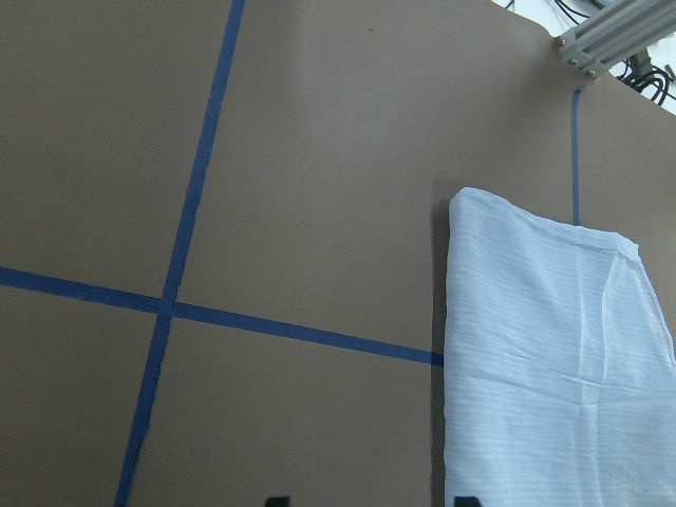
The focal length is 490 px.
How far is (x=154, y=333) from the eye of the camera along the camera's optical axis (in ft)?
1.017

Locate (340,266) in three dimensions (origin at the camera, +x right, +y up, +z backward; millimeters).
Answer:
(2, -8, -383)

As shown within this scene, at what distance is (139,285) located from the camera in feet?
1.023

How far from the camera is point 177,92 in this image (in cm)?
35.1

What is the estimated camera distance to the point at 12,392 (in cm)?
26.9

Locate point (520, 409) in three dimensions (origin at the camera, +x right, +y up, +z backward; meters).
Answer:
(0.159, -0.134, -0.431)

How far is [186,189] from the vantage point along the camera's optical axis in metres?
0.339

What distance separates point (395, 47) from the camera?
46.2cm

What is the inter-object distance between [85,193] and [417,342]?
26.7 cm

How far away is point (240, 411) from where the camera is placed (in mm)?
324

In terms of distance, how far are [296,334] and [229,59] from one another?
0.706 feet

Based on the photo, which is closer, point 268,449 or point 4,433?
point 4,433

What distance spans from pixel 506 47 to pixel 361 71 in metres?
0.205

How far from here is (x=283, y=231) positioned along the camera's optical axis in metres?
0.367

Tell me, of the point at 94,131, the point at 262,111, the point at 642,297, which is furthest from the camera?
the point at 642,297

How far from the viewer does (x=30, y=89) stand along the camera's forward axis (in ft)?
1.005

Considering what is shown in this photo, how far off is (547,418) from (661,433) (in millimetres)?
177

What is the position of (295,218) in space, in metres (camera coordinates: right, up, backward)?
(-0.033, 0.029, -0.374)

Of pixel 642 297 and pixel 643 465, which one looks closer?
pixel 643 465

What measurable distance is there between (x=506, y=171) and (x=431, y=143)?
95 millimetres

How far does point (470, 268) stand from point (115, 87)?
0.310m

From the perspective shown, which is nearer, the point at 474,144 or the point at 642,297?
the point at 474,144

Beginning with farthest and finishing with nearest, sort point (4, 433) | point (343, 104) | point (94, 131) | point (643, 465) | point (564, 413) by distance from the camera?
1. point (643, 465)
2. point (564, 413)
3. point (343, 104)
4. point (94, 131)
5. point (4, 433)
